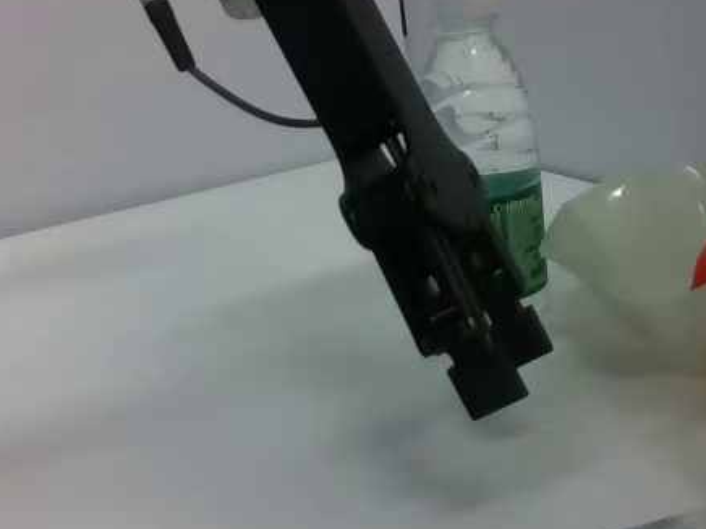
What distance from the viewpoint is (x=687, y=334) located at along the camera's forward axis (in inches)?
15.74

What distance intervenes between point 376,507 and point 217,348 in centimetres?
19.4

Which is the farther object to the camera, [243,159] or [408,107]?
[243,159]

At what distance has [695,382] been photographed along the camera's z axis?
0.423 meters

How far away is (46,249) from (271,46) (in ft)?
0.878

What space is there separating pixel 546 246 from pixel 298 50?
0.600 feet

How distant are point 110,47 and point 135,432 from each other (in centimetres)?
46.1

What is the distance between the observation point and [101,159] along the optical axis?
33.42 inches

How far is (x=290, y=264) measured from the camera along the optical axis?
65.7 centimetres

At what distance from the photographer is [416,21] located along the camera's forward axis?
91.0 centimetres

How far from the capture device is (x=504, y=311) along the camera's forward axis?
1.170ft

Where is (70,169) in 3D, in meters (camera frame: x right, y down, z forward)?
(-0.233, -0.079, 0.841)

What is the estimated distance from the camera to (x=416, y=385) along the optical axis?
1.508ft

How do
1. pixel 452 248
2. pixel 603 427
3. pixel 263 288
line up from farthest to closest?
pixel 263 288 > pixel 603 427 > pixel 452 248

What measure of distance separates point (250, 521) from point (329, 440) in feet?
0.201

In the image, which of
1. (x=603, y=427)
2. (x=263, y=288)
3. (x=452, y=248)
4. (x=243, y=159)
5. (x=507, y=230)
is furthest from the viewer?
(x=243, y=159)

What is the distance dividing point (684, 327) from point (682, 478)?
0.069m

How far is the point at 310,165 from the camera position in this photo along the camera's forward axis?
926mm

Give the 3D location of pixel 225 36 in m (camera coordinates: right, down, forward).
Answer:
(-0.108, -0.196, 0.864)

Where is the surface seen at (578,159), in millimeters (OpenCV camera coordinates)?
(175, -82, 754)

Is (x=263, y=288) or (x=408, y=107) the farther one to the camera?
(x=263, y=288)

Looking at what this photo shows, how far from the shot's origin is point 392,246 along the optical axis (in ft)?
1.077

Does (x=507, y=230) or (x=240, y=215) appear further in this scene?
(x=240, y=215)
